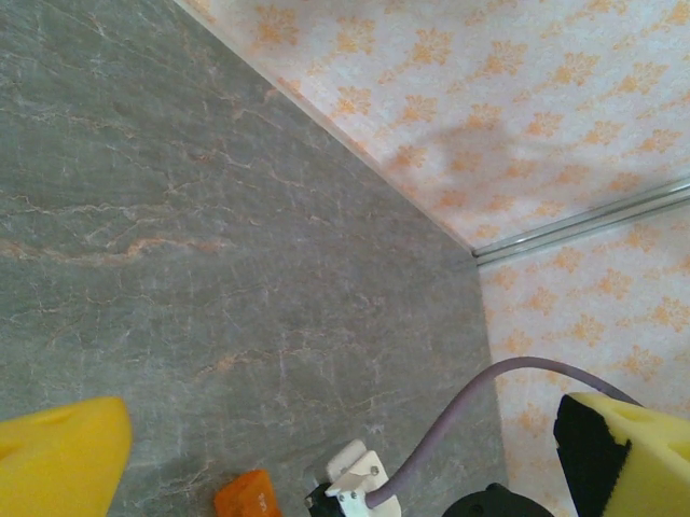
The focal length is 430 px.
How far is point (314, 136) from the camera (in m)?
0.55
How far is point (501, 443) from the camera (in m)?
0.70
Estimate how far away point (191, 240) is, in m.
0.35
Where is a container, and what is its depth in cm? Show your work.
Position in the image: (247, 495)
Edges: (215, 493), (275, 493)
Size in pixels = 275 - 215 = 60 px
Physical size ≈ 4.2 cm
Distance from the camera = focal length * physical size / size in pixels = 430 * 4.2 / 60 = 30.1 cm
